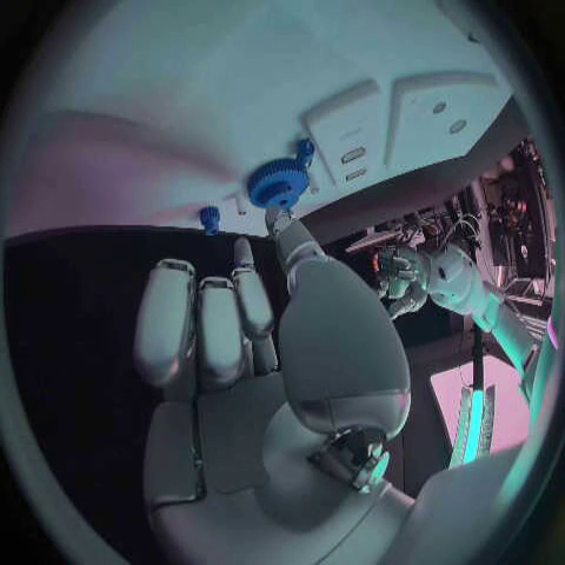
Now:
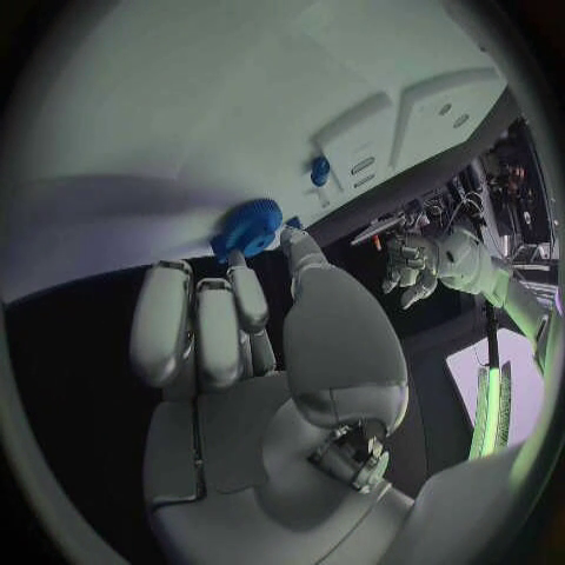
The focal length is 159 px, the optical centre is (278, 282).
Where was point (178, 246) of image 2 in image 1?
[168, 212]
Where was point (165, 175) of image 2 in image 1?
[159, 132]
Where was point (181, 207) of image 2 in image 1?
[172, 168]
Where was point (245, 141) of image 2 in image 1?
[235, 110]
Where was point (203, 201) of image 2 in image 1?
[193, 166]
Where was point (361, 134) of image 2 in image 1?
[350, 119]
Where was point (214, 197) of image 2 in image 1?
[204, 163]
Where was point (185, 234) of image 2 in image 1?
[174, 199]
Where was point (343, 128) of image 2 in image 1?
[330, 110]
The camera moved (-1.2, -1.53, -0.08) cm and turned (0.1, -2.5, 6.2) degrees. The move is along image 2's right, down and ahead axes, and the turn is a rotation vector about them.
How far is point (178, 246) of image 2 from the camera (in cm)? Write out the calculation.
In image 1: (168, 212)
Lens distortion: too large to triangulate
Depth by eye: about 12.8 cm
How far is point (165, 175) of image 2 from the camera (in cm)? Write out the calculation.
In image 1: (159, 132)
Lens distortion: too large to triangulate
Depth by eye: about 6.1 cm
